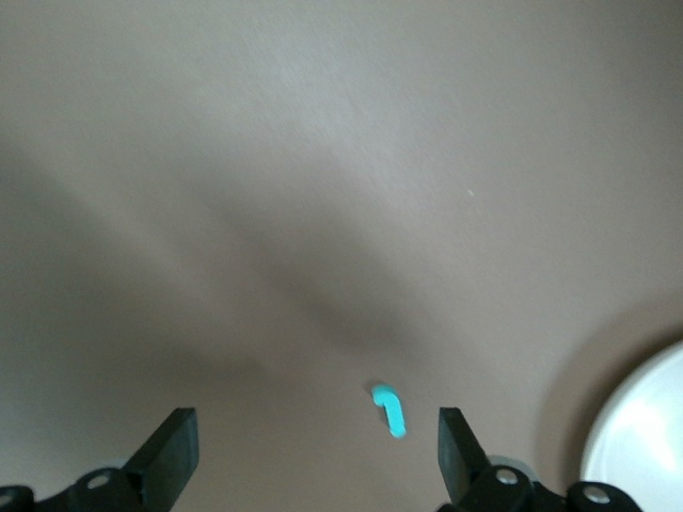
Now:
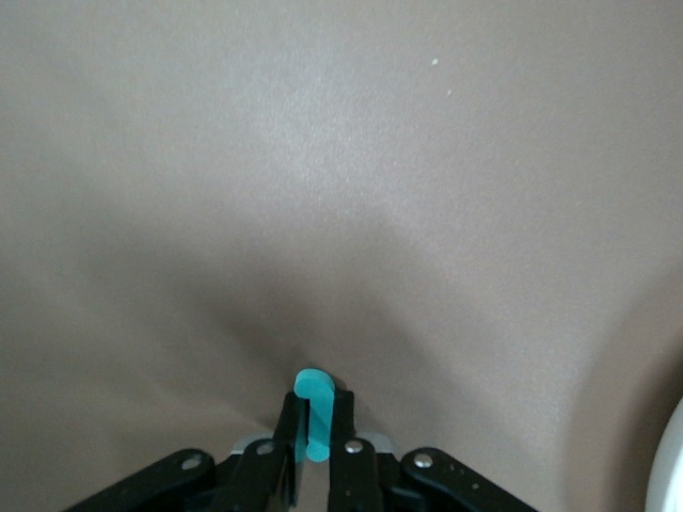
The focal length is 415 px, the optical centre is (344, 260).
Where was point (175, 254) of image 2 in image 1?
[306, 308]
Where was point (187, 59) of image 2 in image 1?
[317, 192]
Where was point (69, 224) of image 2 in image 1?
[242, 290]
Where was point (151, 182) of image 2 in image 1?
[292, 266]
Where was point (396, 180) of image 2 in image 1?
[443, 264]
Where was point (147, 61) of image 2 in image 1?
[293, 193]
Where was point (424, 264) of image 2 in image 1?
[457, 314]
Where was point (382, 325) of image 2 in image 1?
[429, 350]
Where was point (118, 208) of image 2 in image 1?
[272, 281]
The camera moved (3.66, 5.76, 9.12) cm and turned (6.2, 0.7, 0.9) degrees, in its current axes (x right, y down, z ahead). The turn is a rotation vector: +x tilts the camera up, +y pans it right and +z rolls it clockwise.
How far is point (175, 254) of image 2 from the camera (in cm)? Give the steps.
Match in image 1: (306, 308)
Lens distortion: small
Corrected for the turn = (306, 308) rotated by (-6.2, -0.7, -0.9) degrees = (301, 355)
Shift in x = 301 - 175 = 126 px
Pixels from centre = 301 - 344 = -43 px
Depth = (focal length * move right - pixels from centre * move ahead) / shift = (415 * 3.66 - (-43) * 9.12) / 126 = (1518.9 - (-392.16)) / 126 = 1911.06 / 126 = 15.2 cm
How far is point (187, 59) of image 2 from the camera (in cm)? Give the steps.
Match in image 1: (317, 192)
Lens distortion: small
Corrected for the turn = (317, 192) rotated by (-6.2, -0.7, -0.9) degrees = (312, 238)
Shift in y = 238 - 59 = 179 px
Pixels from centre = 238 - 260 = -22 px
Depth = (focal length * move down - pixels from centre * move ahead) / shift = (415 * 5.76 - (-22) * 9.12) / 179 = (2390.4 - (-200.64)) / 179 = 2591.04 / 179 = 14.5 cm
